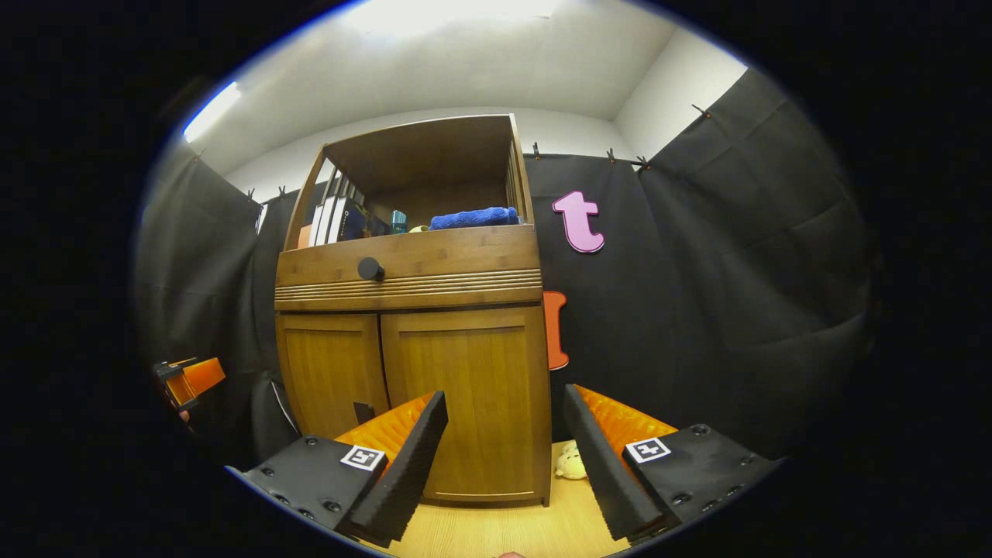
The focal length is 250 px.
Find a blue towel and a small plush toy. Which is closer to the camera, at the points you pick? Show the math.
Blue towel: pixel (473, 218), depth ~ 47.2 cm
Small plush toy: pixel (570, 463), depth ~ 57.1 cm
Comparison: 47.2 < 57.1
Answer: blue towel
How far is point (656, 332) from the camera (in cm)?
83.6
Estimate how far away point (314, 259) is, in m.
0.41
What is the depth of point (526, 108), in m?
1.72
